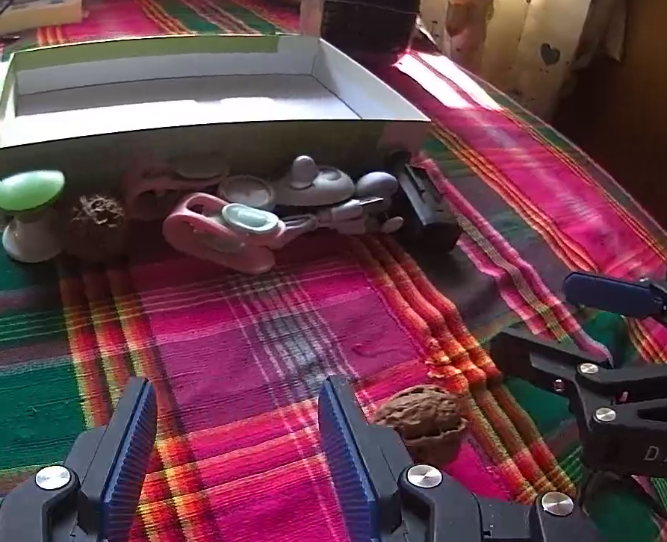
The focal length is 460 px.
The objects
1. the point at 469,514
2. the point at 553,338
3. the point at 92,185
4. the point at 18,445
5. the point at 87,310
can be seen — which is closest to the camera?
the point at 469,514

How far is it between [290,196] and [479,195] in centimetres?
14.4

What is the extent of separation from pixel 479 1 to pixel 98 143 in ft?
1.885

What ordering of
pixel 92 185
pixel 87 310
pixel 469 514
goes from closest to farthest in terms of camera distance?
pixel 469 514, pixel 87 310, pixel 92 185

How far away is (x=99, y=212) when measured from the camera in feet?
0.533

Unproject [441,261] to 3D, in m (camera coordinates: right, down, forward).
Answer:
(0.056, -0.005, 0.232)

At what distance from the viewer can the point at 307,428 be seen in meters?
0.148

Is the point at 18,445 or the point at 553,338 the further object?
the point at 553,338

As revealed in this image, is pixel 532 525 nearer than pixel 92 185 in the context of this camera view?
Yes

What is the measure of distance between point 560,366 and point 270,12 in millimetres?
551

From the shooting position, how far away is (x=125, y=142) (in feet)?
0.600

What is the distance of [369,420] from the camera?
15.5 centimetres

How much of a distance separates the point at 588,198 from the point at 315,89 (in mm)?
249

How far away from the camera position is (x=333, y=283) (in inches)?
7.87

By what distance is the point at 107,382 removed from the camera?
13.8 centimetres

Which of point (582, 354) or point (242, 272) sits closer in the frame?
point (582, 354)

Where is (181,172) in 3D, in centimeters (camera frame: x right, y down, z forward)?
(-6.7, -4.5, 19.4)

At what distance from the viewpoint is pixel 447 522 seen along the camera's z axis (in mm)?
69

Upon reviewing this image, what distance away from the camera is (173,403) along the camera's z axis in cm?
13.9

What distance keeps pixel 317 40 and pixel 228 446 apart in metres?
0.323

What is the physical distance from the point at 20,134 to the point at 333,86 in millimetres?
233

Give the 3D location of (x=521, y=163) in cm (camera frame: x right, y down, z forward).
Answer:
(16.2, -8.8, 35.9)

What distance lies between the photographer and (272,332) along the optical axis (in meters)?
0.173
